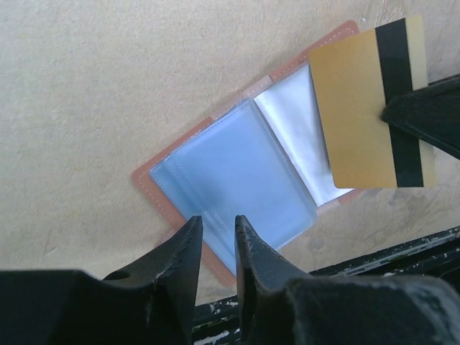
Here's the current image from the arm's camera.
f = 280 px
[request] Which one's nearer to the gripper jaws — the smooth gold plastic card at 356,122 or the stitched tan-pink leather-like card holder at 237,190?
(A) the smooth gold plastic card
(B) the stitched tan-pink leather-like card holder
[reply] (B) the stitched tan-pink leather-like card holder
